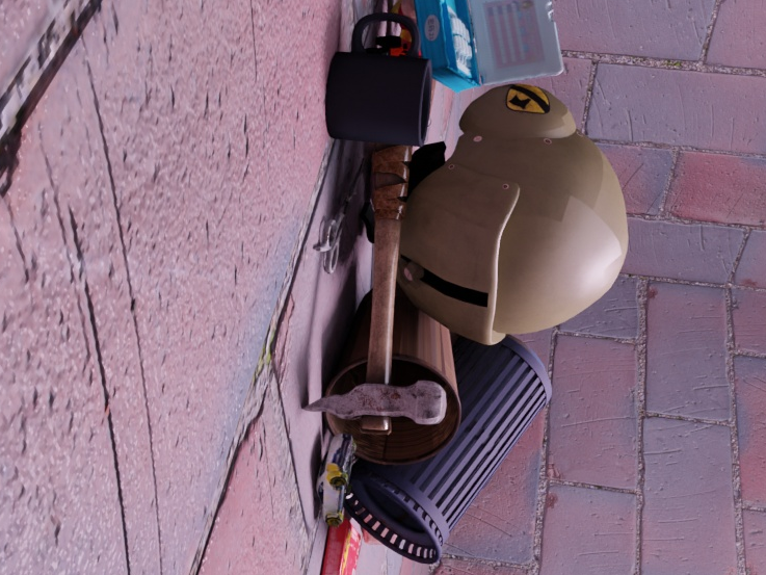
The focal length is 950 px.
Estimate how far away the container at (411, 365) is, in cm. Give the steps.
Edges: (398, 286), (398, 464)
Actual size ≈ 18.3 cm
Apparent size = 464 − 286 = 178 px
Depth = focal length × actual size / apparent size = 950 × 18.3 / 178 = 97.7 cm
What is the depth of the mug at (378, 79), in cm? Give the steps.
Edges: (378, 12), (378, 144)
Actual size ≈ 11.0 cm
Apparent size = 144 − 12 = 132 px
Depth = focal length × actual size / apparent size = 950 × 11.0 / 132 = 79.2 cm
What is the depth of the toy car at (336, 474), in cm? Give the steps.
Edges: (343, 434), (327, 524)
Actual size ≈ 9.0 cm
Apparent size = √((343 − 327)² + (524 − 434)²) = 91 px
Depth = focal length × actual size / apparent size = 950 × 9.0 / 91 = 94.0 cm
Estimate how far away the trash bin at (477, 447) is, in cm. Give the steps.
Edges: (516, 339), (377, 540)
Actual size ≈ 27.1 cm
Apparent size = √((516 − 377)² + (540 − 339)²) = 244 px
Depth = focal length × actual size / apparent size = 950 × 27.1 / 244 = 105.5 cm
